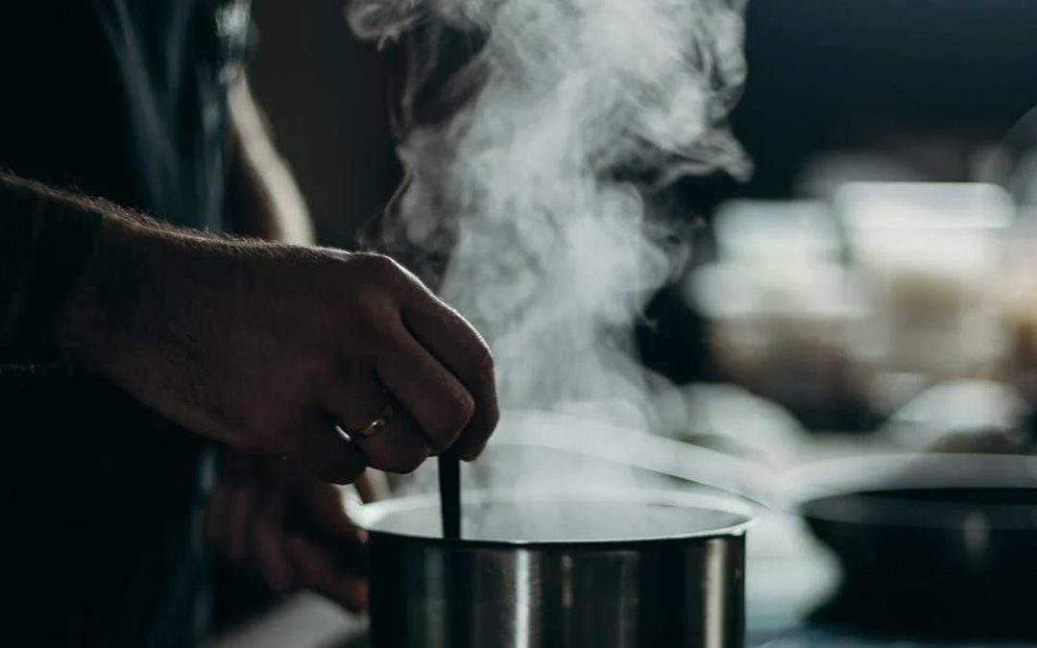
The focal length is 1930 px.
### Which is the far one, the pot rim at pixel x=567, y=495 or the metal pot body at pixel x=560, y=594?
I'd go with the pot rim.

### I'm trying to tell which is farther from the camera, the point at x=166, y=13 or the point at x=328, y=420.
That's the point at x=166, y=13.

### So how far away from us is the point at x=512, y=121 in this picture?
About 122.3 cm from the camera.

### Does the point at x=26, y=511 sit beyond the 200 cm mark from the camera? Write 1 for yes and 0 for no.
0

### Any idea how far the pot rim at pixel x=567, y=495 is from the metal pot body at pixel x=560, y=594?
Around 16.5 cm, point to point.

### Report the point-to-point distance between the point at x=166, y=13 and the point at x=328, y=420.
That's roughly 46.3 cm.

